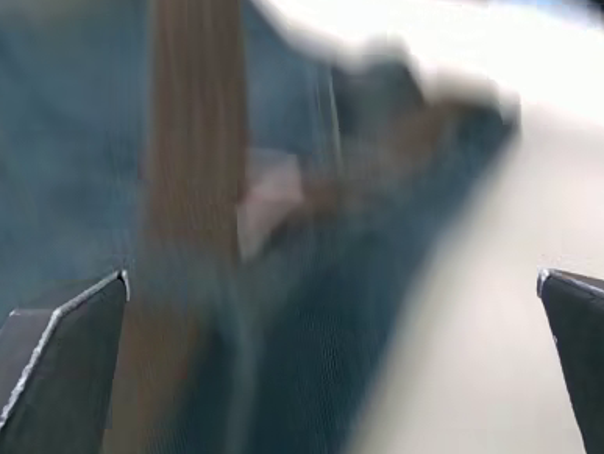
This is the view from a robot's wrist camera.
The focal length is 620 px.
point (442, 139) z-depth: 320 millimetres
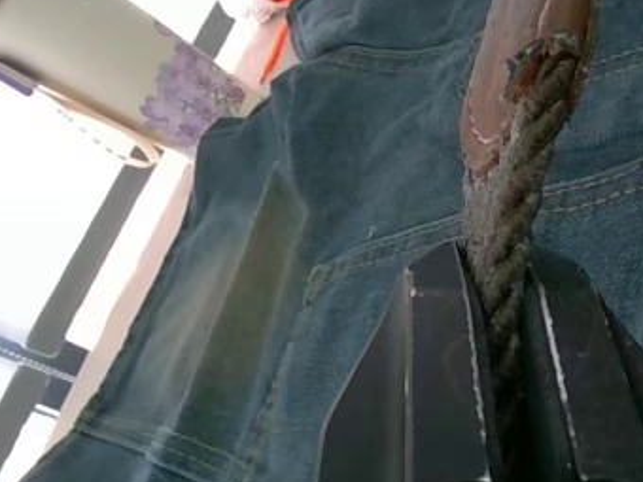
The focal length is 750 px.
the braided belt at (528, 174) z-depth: 76 millimetres
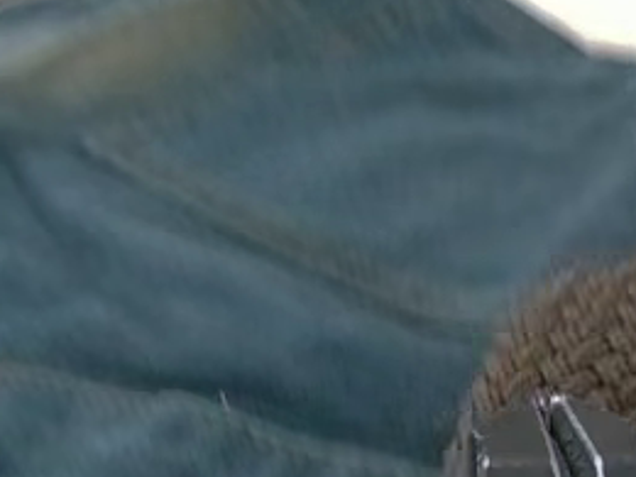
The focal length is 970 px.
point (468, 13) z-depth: 364 millimetres
